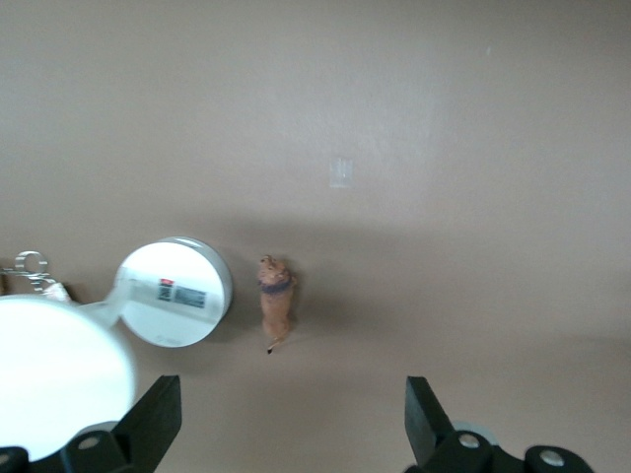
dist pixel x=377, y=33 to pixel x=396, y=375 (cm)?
approx. 37.9 centimetres
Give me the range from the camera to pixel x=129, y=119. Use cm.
approx. 40.9 centimetres
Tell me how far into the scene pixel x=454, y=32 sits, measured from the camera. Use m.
approx. 0.387 metres
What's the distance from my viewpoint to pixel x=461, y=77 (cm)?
approx. 39.4 centimetres
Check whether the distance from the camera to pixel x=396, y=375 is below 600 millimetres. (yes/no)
yes
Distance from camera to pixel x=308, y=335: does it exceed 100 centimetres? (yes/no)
no
